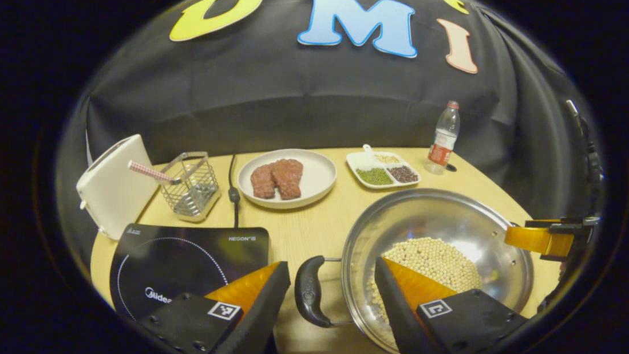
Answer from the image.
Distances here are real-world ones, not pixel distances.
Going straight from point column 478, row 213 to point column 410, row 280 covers 8.3 in.
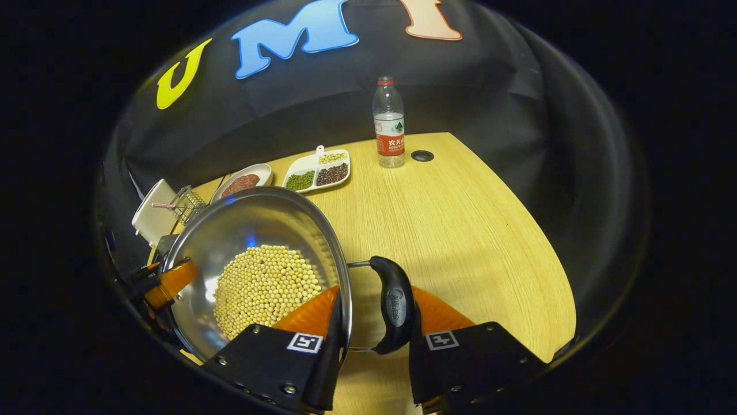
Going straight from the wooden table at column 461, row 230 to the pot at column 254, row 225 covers 11.3 in.
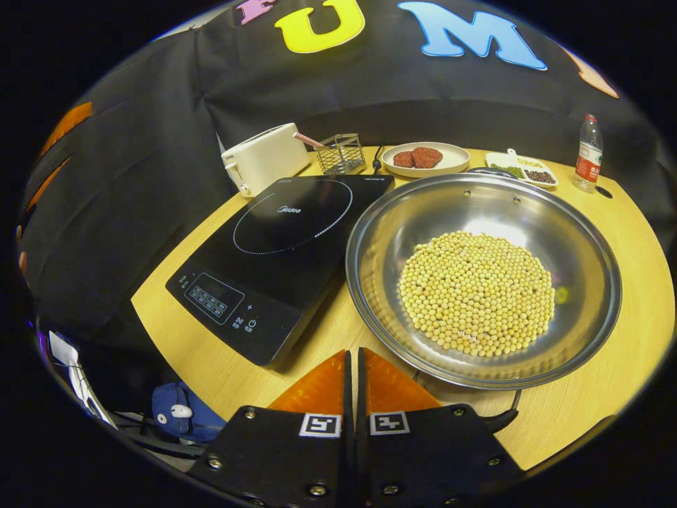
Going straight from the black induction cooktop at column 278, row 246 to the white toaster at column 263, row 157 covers 13.7 in.
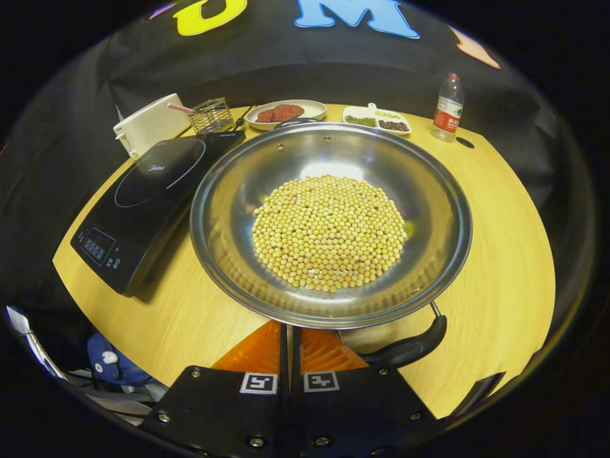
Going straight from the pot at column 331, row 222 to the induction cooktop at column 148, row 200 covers 9.7 in.
